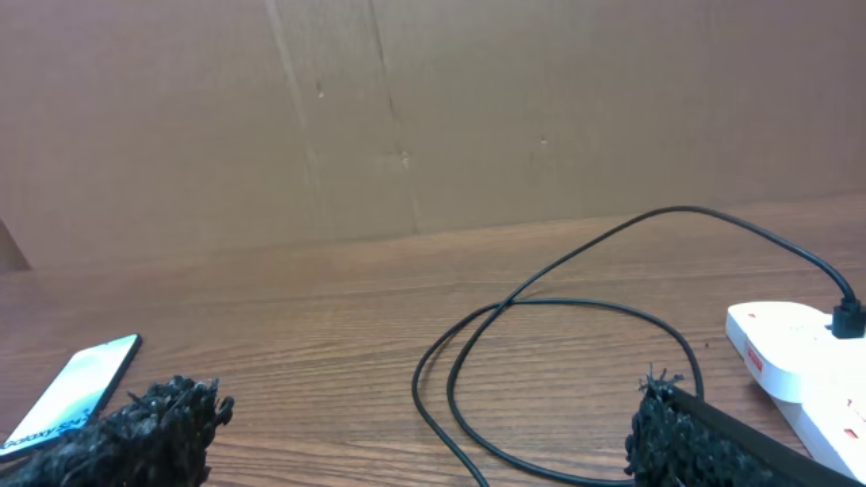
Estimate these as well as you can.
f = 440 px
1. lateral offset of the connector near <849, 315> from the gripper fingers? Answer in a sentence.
The TCP must translate sideways to align with the connector near <849, 315>, by 9.4 in to the right.
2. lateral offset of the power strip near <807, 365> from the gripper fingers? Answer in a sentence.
The TCP must translate sideways to align with the power strip near <807, 365>, by 8.7 in to the right.
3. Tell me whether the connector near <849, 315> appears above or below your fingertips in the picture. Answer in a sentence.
In the picture, the connector near <849, 315> is above the fingertips.
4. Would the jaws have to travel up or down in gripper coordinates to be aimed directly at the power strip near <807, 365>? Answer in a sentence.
In gripper coordinates, the vertical direction toward the power strip near <807, 365> is down.
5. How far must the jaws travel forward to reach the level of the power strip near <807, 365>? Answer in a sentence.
The approach-axis offset between the TCP and the power strip near <807, 365> is 5.2 in.
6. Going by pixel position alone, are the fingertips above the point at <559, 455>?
Yes.
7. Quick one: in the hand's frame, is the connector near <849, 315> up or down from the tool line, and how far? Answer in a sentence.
The up/down move of the end effector in its own frame that lines it up with the connector near <849, 315> is 2.8 in down.
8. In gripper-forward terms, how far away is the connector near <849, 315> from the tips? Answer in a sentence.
In the pointing direction, the distance still to close between the jaws and the connector near <849, 315> is 5.5 in.
